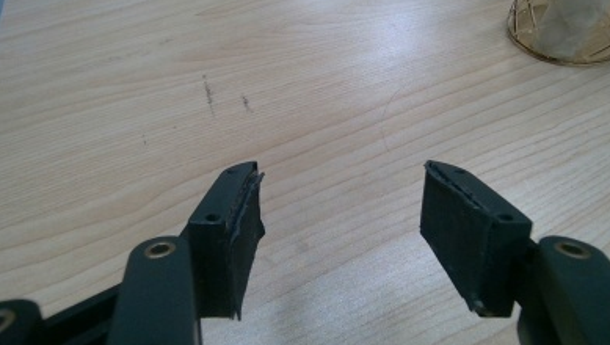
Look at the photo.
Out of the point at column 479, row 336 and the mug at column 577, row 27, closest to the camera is the point at column 479, row 336.
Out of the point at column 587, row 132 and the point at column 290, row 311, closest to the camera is the point at column 290, row 311.
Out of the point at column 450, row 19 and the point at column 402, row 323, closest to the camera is the point at column 402, row 323.
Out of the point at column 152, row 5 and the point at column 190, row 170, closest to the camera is the point at column 190, row 170.
